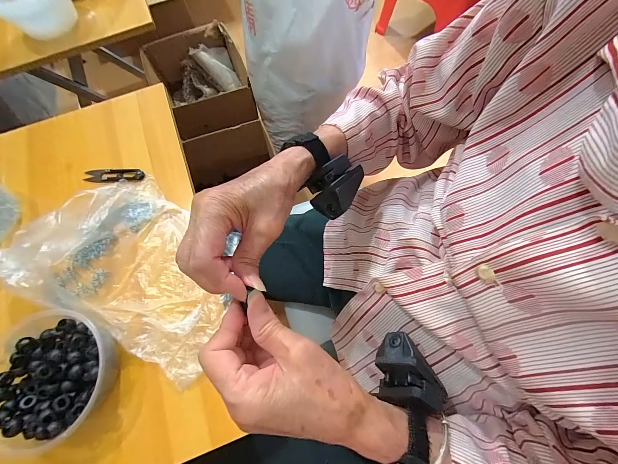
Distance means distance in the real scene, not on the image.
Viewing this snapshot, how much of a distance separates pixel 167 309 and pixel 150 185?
0.201 meters

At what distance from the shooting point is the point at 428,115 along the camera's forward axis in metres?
0.265

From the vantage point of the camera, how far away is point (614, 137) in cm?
12.2

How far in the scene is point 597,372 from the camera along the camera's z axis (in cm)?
15.3

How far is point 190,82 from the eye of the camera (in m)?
0.955

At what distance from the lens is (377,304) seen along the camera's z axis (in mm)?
286

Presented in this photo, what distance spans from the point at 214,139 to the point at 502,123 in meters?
0.760

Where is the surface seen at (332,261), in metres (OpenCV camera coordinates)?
(0.034, 0.043, 0.393)

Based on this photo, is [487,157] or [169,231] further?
[169,231]

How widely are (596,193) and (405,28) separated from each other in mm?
1532

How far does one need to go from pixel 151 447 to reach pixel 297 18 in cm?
80.7

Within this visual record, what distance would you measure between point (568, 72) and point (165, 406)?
487 mm

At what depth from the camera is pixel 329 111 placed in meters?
0.861

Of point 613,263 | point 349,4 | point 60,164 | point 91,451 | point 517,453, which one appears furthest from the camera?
point 349,4

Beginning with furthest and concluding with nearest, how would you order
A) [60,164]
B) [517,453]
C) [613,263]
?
[60,164] > [517,453] > [613,263]

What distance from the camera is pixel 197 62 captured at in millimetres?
959

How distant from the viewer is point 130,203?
1.369 feet

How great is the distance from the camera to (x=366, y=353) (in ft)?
1.037

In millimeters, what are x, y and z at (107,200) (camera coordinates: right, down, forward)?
(-287, -44, 391)

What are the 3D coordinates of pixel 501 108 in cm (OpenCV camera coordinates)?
(14.0, -9.0, 19.9)

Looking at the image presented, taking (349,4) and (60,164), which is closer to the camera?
(60,164)

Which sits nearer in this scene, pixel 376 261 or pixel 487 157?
pixel 487 157

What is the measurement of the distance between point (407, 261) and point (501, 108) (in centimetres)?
14.8
